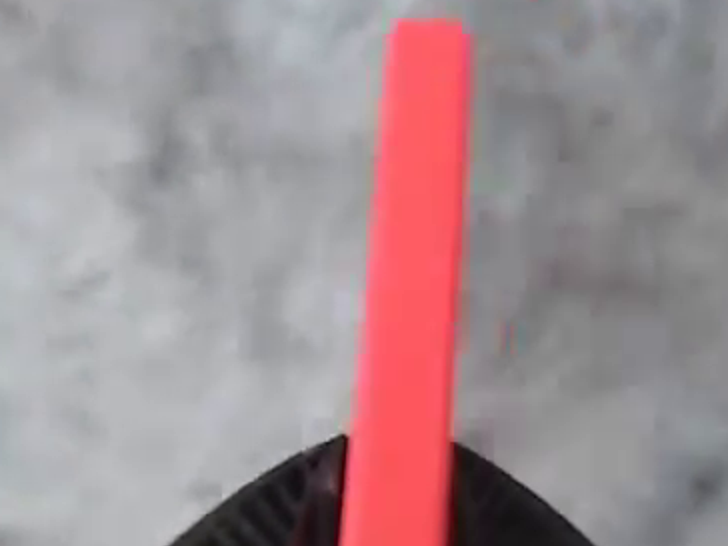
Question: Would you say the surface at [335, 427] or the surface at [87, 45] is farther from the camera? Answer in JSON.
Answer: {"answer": "surface at [335, 427]"}

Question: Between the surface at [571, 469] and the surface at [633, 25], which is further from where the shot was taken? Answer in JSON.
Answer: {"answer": "surface at [571, 469]"}

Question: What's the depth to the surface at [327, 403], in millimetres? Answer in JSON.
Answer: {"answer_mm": 135}

